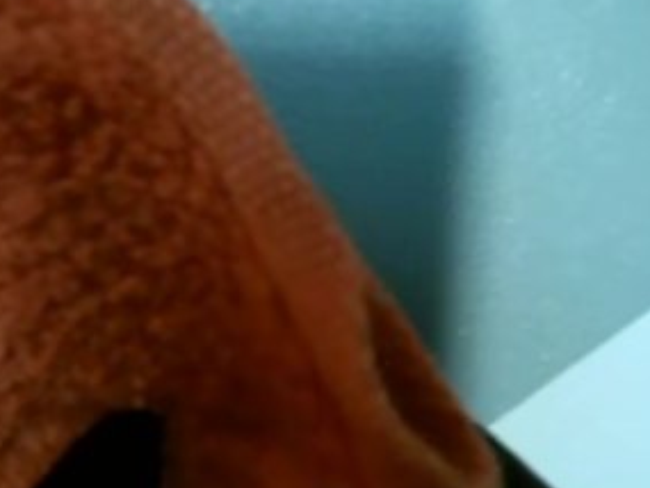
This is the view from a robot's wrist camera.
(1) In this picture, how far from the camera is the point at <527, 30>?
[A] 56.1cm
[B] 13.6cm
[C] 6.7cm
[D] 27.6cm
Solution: [B]
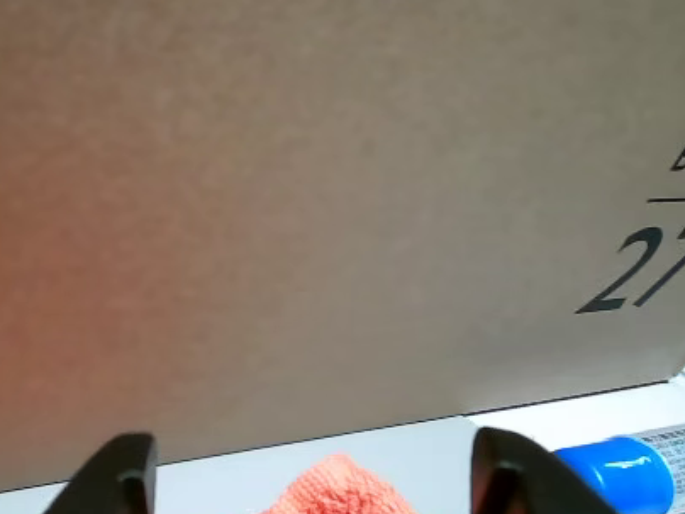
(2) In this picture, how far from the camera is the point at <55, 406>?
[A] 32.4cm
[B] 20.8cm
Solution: [B]
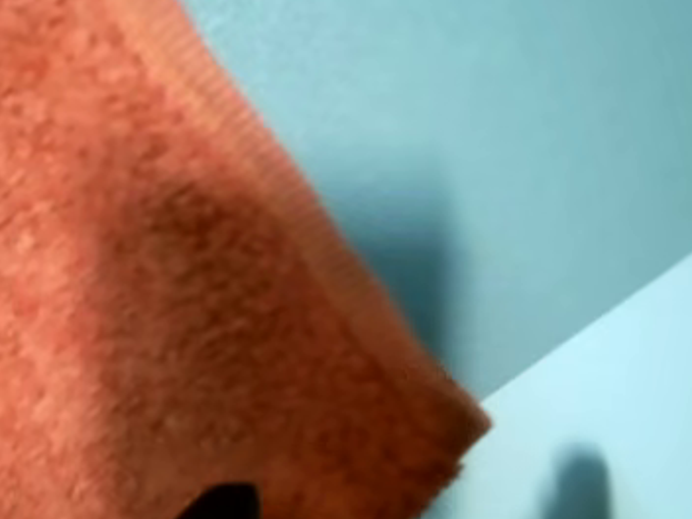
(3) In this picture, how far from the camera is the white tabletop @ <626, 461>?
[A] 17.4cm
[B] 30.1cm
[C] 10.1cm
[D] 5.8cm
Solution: [A]
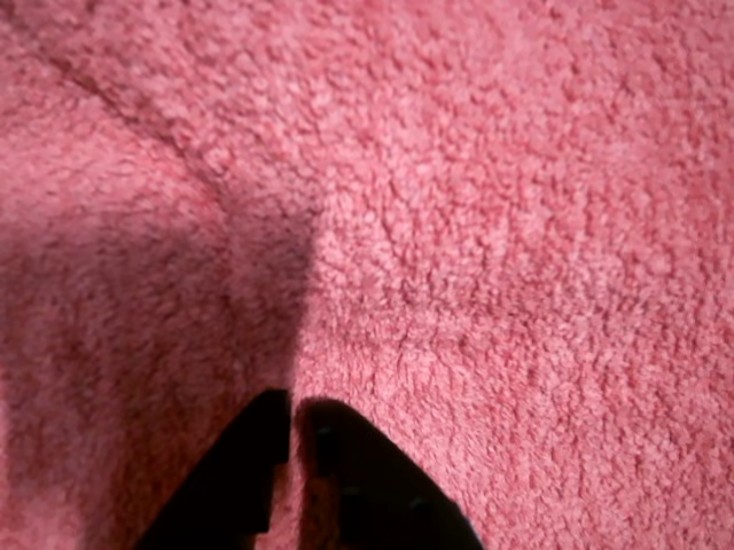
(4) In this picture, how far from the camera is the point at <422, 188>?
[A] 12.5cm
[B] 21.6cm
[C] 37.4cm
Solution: [A]
